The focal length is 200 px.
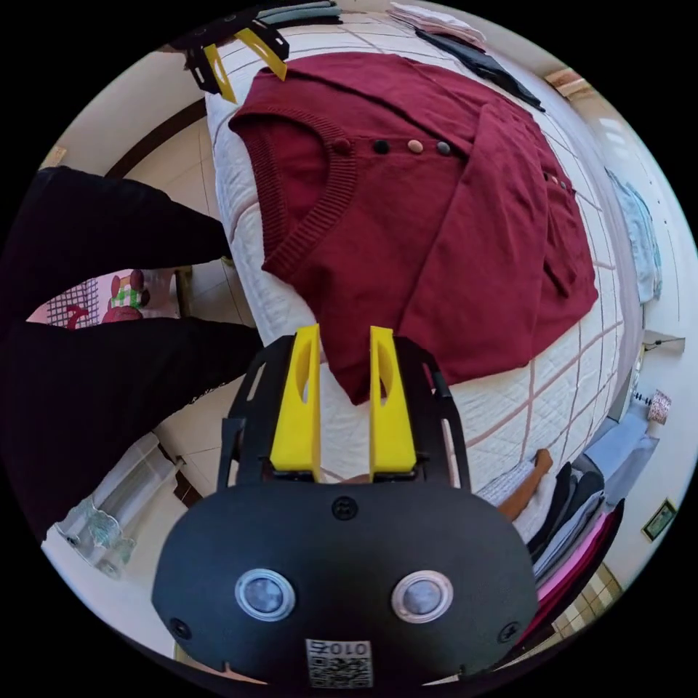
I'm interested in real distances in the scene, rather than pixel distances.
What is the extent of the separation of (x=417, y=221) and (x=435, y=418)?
167 mm

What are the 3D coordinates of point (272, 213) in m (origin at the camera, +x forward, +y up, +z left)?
(0.146, 0.126, 0.068)

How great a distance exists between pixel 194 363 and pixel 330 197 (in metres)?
0.33

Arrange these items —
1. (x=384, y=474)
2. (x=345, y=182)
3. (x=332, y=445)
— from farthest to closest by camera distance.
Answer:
(x=332, y=445), (x=345, y=182), (x=384, y=474)

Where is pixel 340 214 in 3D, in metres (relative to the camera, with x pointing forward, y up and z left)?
(0.147, 0.119, 0.007)

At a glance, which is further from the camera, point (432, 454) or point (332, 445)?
point (332, 445)

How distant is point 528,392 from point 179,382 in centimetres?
54.1

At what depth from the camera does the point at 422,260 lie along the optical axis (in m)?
0.16

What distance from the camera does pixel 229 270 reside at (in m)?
0.71

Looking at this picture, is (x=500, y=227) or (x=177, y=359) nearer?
(x=500, y=227)

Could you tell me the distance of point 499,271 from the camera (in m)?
0.17

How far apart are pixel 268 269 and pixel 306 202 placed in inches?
2.70

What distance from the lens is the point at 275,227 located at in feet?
0.49

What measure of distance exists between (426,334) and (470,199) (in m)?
0.15

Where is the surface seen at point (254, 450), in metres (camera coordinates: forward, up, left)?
(0.064, -0.034, 0.034)

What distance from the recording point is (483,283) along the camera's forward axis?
0.17 meters

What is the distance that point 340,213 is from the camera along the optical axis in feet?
0.48

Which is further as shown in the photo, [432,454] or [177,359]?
[177,359]

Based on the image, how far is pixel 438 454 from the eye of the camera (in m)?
0.06

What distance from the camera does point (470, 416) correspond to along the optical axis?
21.1 centimetres

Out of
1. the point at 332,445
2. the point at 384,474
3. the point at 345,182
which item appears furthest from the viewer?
the point at 332,445

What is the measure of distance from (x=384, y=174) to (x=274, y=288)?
0.15m

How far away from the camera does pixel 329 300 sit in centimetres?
16.0
